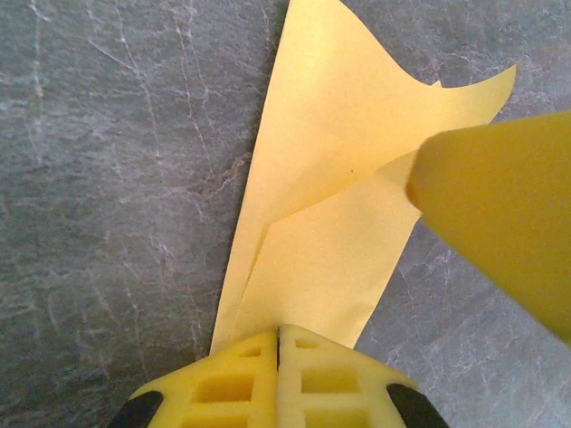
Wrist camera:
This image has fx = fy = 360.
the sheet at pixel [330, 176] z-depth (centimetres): 10
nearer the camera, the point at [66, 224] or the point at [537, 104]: point at [66, 224]
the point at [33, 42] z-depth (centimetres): 6
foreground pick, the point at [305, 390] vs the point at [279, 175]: point at [305, 390]
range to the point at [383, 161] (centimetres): 12
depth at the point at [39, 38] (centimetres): 6
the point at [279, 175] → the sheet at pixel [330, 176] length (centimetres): 2
